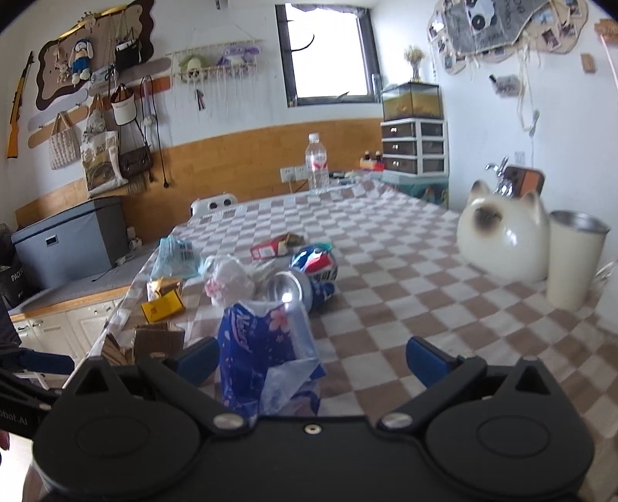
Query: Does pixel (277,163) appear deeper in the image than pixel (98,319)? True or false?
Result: true
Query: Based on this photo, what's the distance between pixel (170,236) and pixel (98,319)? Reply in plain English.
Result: A straight line from pixel (170,236) to pixel (98,319) would be 111cm long.
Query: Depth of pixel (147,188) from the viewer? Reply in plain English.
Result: From the viewpoint of this photo, pixel (147,188) is 150cm away.
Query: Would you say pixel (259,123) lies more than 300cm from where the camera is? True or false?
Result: false
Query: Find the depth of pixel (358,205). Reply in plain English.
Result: From where the picture was taken, pixel (358,205) is about 82cm away.
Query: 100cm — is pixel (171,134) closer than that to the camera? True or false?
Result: false
